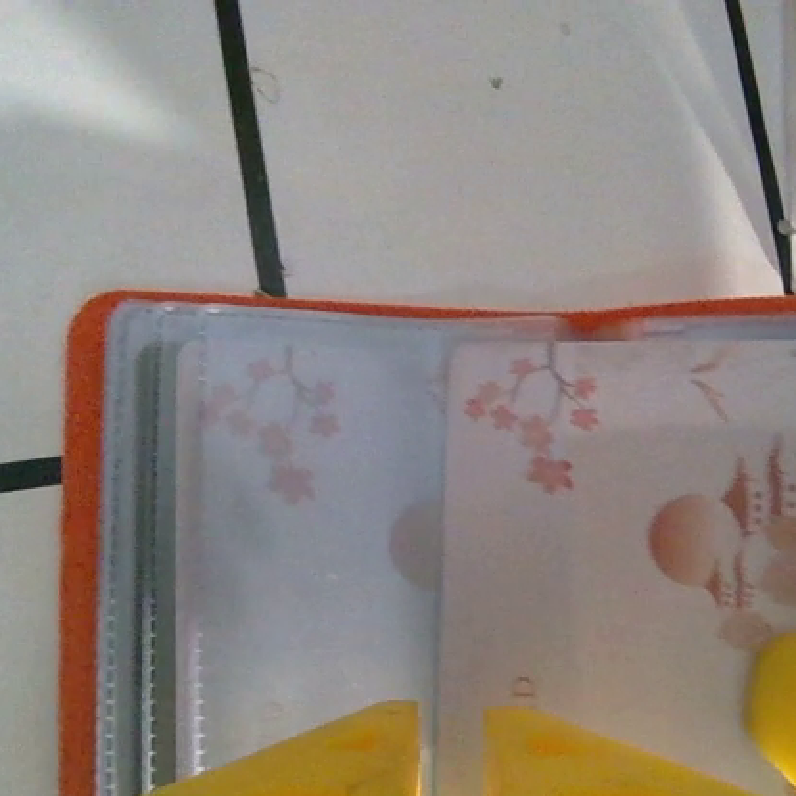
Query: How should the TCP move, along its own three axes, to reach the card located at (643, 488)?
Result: right by 26 mm, then up by 24 mm, then forward by 22 mm
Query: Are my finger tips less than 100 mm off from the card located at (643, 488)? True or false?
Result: true
